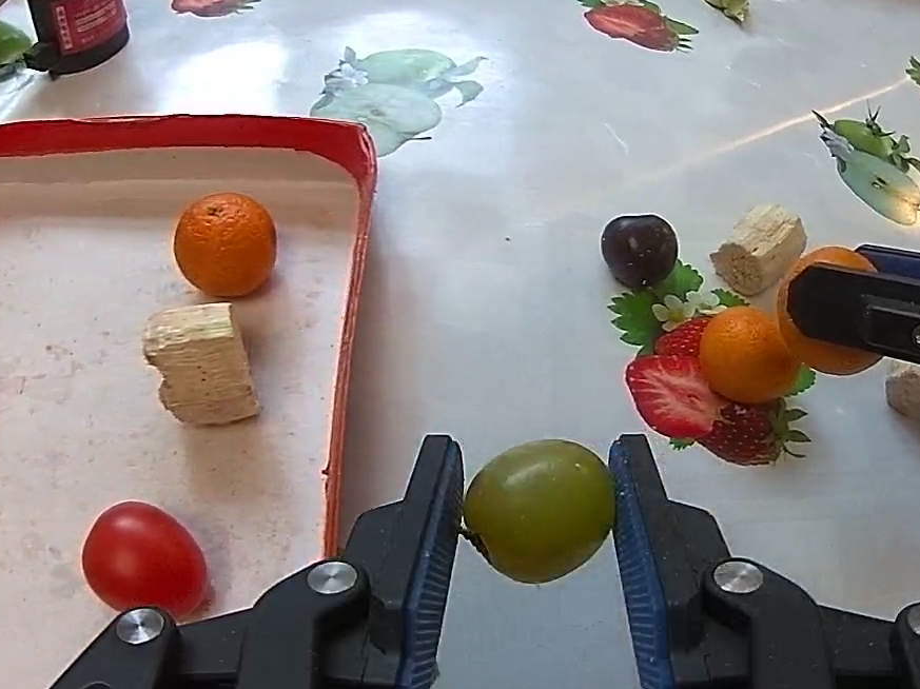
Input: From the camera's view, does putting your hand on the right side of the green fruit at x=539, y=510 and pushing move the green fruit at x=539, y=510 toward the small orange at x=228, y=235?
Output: yes
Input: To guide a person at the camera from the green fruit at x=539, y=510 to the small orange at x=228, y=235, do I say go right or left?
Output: left
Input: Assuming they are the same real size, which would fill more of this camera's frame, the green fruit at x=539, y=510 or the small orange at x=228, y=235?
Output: the green fruit
